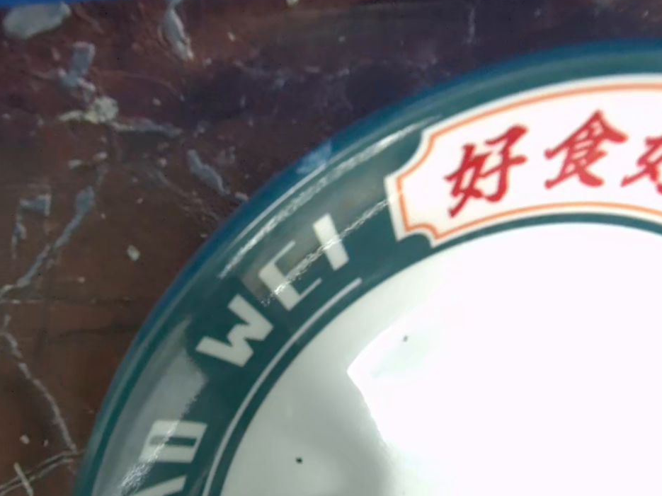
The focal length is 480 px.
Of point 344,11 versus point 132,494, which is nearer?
point 132,494

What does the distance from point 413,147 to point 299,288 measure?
2.9cm

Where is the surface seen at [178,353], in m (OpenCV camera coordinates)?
(-0.027, 0.017, 0.078)

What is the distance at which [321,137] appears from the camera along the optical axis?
108mm

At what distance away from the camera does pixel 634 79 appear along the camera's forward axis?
8.9 centimetres

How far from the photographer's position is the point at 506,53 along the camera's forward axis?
11.5 centimetres

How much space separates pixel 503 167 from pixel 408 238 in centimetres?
1.9

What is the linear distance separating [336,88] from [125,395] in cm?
7.3

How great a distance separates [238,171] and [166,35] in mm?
29

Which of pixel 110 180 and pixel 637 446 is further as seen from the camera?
pixel 637 446

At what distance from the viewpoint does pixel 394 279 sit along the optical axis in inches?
3.77

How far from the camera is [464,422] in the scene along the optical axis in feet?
0.359

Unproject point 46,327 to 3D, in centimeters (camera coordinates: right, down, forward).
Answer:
(-6.4, 1.7, 9.7)

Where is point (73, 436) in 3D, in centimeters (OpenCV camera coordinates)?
(-6.1, 4.2, 10.0)

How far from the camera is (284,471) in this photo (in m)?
0.099

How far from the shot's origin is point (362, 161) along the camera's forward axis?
0.081 m

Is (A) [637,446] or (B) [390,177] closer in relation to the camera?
(B) [390,177]

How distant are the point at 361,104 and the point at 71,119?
0.062 m

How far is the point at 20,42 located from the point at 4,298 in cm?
5.0

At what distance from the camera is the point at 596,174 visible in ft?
0.320

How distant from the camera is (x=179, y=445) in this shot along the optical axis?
0.084 meters
